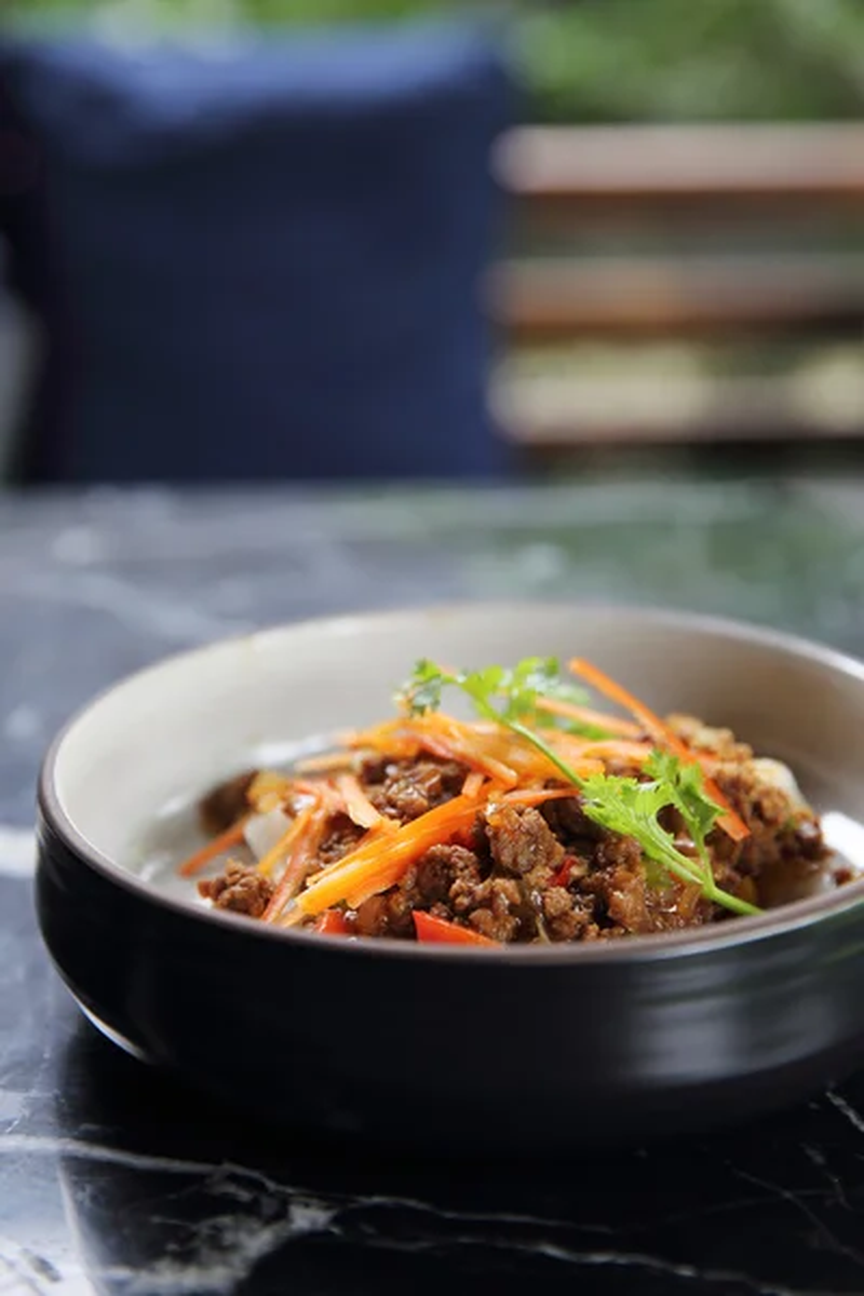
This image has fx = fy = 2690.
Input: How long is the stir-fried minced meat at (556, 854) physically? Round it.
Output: 0.12 m
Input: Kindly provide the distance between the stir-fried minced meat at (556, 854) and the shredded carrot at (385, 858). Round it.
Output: 0.03 m
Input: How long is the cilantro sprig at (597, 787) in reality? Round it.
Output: 0.08 m
